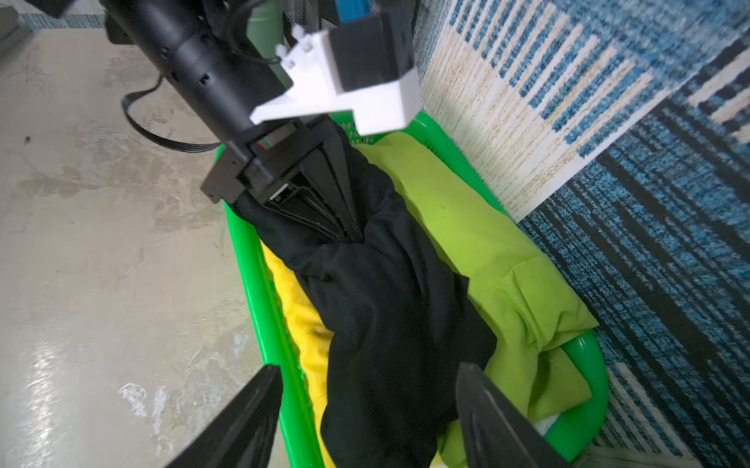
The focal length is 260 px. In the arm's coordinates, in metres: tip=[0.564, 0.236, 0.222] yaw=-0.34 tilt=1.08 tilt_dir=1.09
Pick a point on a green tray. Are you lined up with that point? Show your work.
Green tray: pixel (574, 429)
Going straight down, the gripper lands at: (342, 397)
Gap right in the image ≈ 0.182 m
Gap up in the image ≈ -0.014 m
Image right, in the arm's axes = (cos(yaw), sin(yaw)) = (cos(-0.34), sin(-0.34)) = (0.943, -0.333)
Image up, in the arm's axes = (-sin(yaw), cos(yaw)) = (0.333, 0.943)
Move = gap right · image right + gap up · image up = 0.182 · (0.943, -0.333) + (-0.014) · (0.333, 0.943) = (0.167, -0.074) m
Goal = tip + move = (0.564, 0.236) + (0.167, -0.074) = (0.731, 0.162) m
Distance to move = √(0.167² + (-0.074)²) = 0.183 m
Lined up (within 0.02 m)? 0.183 ≥ 0.02, so no
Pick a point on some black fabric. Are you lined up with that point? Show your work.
Black fabric: pixel (391, 303)
Going straight down, the gripper lands at: (342, 397)
Gap right in the image ≈ 0.025 m
Gap up in the image ≈ 0.048 m
Image right, in the arm's axes = (cos(yaw), sin(yaw)) = (cos(-0.34), sin(-0.34)) = (0.943, -0.333)
Image up, in the arm's axes = (-sin(yaw), cos(yaw)) = (0.333, 0.943)
Move = gap right · image right + gap up · image up = 0.025 · (0.943, -0.333) + 0.048 · (0.333, 0.943) = (0.040, 0.037) m
Goal = tip + move = (0.564, 0.236) + (0.040, 0.037) = (0.604, 0.273) m
Distance to move = √(0.040² + 0.037²) = 0.054 m
Lined up (within 0.02 m)? 0.054 ≥ 0.02, so no
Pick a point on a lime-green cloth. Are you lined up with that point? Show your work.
Lime-green cloth: pixel (527, 303)
Going straight down, the gripper lands at: (342, 397)
Gap right in the image ≈ 0.145 m
Gap up in the image ≈ 0.064 m
Image right, in the arm's axes = (cos(yaw), sin(yaw)) = (cos(-0.34), sin(-0.34)) = (0.943, -0.333)
Image up, in the arm's axes = (-sin(yaw), cos(yaw)) = (0.333, 0.943)
Move = gap right · image right + gap up · image up = 0.145 · (0.943, -0.333) + 0.064 · (0.333, 0.943) = (0.158, 0.012) m
Goal = tip + move = (0.564, 0.236) + (0.158, 0.012) = (0.722, 0.248) m
Distance to move = √(0.158² + 0.012²) = 0.158 m
Lined up (within 0.02 m)? 0.158 ≥ 0.02, so no
